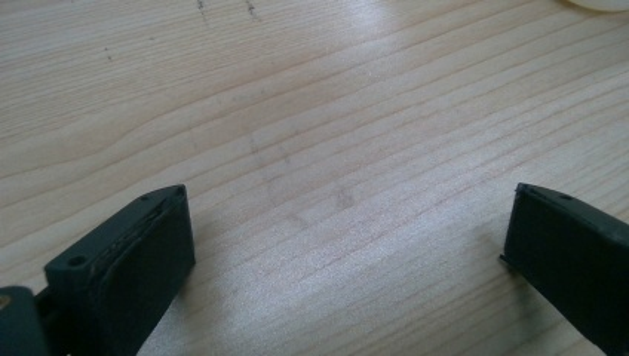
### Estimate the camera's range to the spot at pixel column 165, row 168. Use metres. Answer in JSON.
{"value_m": 0.111}

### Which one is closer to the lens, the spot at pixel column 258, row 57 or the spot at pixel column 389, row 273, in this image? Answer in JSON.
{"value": "spot at pixel column 389, row 273"}

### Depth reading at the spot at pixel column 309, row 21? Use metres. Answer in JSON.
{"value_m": 0.143}

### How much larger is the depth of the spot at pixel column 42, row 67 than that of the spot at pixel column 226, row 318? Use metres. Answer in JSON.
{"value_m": 0.042}

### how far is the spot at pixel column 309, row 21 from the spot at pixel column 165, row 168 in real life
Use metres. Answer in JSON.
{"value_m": 0.089}

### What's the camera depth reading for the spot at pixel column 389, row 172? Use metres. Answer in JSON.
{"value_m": 0.109}

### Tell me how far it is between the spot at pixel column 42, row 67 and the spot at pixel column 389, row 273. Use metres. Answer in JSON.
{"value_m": 0.158}

